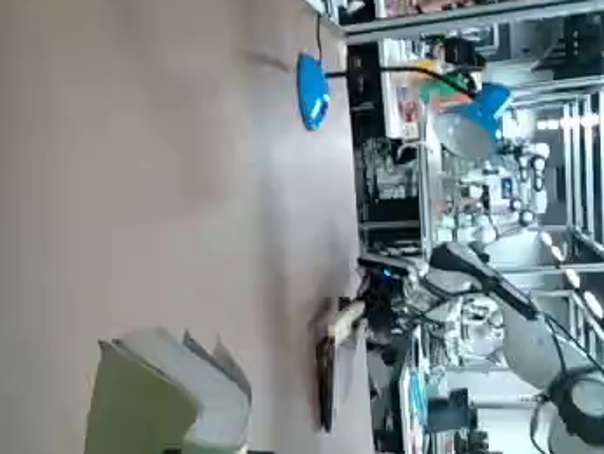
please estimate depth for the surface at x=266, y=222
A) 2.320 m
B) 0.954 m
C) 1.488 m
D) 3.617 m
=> B
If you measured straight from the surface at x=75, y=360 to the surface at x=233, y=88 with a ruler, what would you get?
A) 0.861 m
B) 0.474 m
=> B
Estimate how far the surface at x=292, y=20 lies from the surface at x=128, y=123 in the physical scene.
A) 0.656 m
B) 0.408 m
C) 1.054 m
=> A
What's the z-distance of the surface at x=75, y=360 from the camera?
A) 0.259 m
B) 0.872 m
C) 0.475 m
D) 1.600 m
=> C
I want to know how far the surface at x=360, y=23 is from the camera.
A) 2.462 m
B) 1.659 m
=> B
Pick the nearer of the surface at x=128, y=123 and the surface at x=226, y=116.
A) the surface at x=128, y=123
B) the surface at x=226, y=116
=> A
